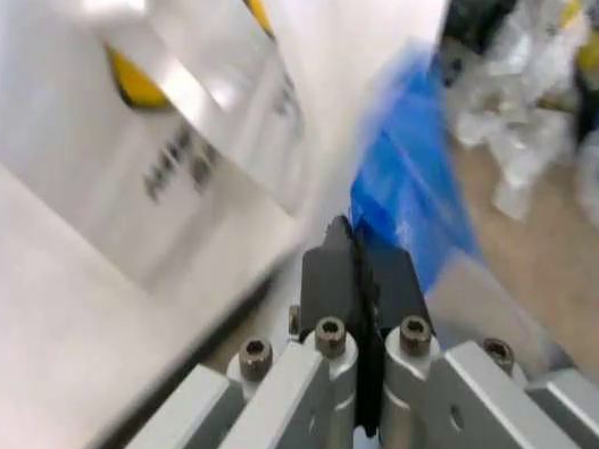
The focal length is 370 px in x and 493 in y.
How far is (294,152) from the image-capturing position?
418mm

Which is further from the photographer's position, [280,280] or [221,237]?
[280,280]

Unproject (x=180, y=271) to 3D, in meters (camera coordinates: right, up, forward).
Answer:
(-0.140, -0.041, 0.443)

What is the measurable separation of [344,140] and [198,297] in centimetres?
29.3

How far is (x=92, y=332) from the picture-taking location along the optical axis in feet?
1.35

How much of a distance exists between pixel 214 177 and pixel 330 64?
7.50 inches

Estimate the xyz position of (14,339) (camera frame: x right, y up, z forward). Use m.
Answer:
(-0.260, -0.079, 0.346)

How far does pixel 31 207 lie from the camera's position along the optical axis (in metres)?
0.30

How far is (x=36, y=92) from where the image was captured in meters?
0.24

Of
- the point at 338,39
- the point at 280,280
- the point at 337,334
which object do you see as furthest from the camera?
the point at 280,280

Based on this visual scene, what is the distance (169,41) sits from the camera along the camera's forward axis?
271 mm

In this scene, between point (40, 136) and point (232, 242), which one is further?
point (232, 242)

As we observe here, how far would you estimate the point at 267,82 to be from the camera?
342 millimetres

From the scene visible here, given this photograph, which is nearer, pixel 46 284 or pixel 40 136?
pixel 40 136

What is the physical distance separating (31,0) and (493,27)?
770mm

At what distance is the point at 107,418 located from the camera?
50.3 cm

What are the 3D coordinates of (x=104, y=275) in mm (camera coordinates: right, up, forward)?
(-199, -39, 385)

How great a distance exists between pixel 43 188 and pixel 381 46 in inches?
17.92

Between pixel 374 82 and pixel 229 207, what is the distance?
28.5cm

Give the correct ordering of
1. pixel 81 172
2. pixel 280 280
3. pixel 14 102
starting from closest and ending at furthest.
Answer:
1. pixel 14 102
2. pixel 81 172
3. pixel 280 280

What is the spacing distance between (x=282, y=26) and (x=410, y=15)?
0.895 feet

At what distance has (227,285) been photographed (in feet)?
1.84

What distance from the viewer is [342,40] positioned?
481mm
